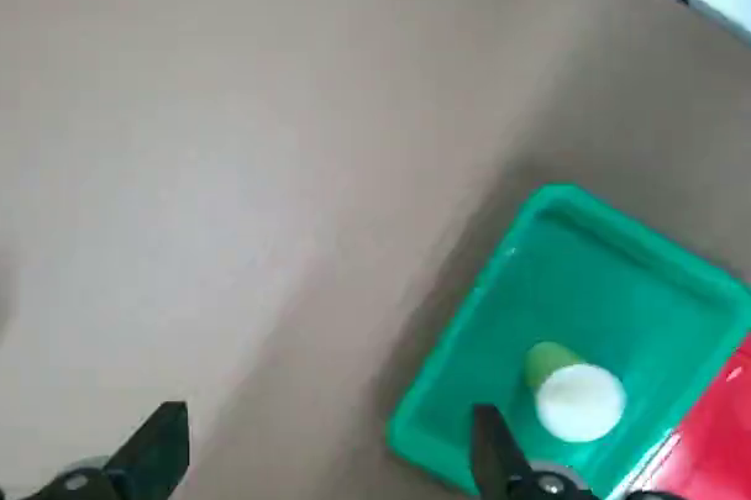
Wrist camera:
How far does the hand need to go straight ahead to be even with the yellow-green cup at (568, 394)?
About 22.9cm.
You're trying to reach the yellow-green cup at (568, 394). Move left or right?
Right.
